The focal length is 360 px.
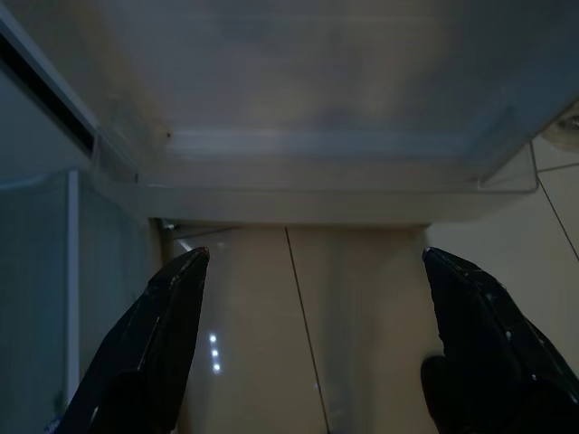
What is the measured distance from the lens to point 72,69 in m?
0.304

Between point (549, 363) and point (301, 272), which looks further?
point (301, 272)

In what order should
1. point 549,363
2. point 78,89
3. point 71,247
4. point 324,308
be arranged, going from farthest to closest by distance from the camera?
point 324,308 > point 71,247 > point 78,89 > point 549,363

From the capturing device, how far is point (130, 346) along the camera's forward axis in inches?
2.73

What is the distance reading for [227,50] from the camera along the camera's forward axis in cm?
32.3

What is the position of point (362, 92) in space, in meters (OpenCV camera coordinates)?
(0.073, -0.129, 0.371)

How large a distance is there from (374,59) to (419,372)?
59.4cm

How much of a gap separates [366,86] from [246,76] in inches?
4.73

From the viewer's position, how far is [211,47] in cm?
32.1

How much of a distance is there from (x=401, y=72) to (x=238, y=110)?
17.4cm

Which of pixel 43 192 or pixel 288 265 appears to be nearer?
pixel 43 192

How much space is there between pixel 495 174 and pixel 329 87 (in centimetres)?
21.2

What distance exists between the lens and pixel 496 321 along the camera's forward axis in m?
0.074

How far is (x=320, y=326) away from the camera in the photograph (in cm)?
71.3

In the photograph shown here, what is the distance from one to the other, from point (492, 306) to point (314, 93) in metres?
0.332

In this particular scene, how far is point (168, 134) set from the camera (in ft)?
1.436

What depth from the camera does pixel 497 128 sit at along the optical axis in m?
0.381

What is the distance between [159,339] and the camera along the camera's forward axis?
73 mm

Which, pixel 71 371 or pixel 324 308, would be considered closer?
pixel 71 371

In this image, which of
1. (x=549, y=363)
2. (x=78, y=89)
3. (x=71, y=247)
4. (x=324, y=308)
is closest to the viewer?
(x=549, y=363)

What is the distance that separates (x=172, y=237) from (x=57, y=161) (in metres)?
0.331

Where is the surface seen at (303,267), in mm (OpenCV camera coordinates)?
(25, 101, 750)

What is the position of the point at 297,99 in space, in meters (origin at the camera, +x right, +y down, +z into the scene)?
(0.006, -0.126, 0.382)
